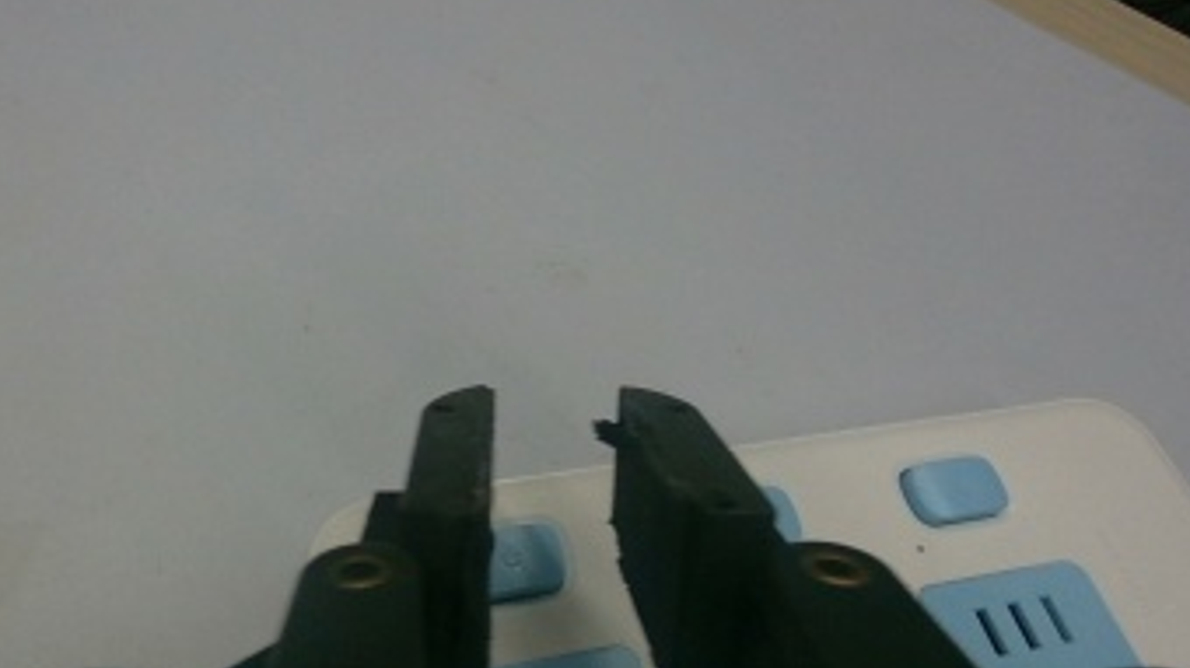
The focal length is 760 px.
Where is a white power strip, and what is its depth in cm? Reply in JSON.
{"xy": [1104, 512], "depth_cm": 14.0}
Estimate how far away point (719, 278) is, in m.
0.199
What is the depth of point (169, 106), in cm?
21.2
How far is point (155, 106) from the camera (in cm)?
21.2
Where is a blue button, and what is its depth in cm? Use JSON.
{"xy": [950, 487], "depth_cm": 13.6}
